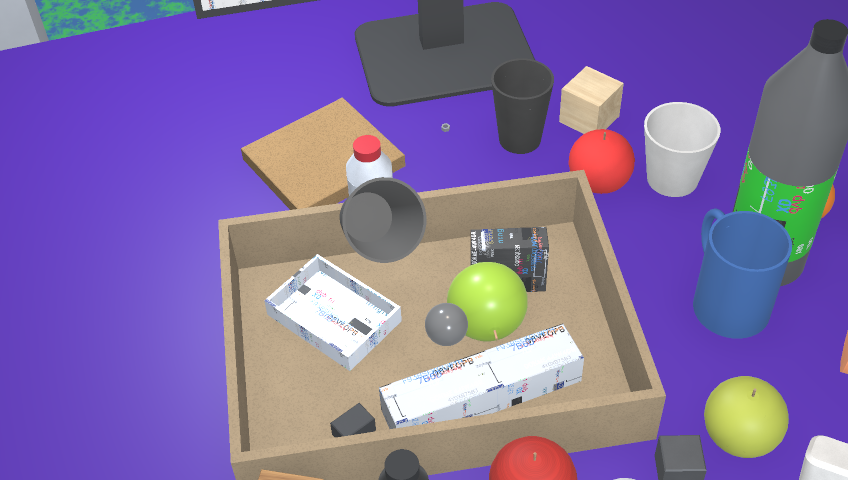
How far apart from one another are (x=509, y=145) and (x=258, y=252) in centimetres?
33.3

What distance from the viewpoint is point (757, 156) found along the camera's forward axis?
1106 mm

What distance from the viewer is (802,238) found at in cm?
115.8

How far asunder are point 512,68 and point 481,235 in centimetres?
26.0

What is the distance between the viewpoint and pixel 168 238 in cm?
128.7

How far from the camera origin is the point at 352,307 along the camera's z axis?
1204mm

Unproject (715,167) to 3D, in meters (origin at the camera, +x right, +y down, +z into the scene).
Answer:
(0.345, -0.086, 1.334)

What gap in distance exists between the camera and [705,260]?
113.5cm

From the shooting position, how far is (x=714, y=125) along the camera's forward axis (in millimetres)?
1269

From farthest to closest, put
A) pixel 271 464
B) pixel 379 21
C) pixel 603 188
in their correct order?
pixel 379 21, pixel 603 188, pixel 271 464

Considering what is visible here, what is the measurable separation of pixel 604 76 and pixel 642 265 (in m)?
0.263

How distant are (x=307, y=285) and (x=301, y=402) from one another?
14.9 cm

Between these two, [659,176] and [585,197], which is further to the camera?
[659,176]

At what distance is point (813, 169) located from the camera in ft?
3.539

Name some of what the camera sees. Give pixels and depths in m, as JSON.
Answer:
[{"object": "cup", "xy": [517, 112], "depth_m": 1.300}, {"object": "bottle", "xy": [799, 141], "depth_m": 1.055}]

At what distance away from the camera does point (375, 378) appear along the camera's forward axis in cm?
114.6

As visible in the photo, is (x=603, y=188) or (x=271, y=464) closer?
(x=271, y=464)

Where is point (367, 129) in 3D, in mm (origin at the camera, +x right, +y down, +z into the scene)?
(-69, -134, 1368)
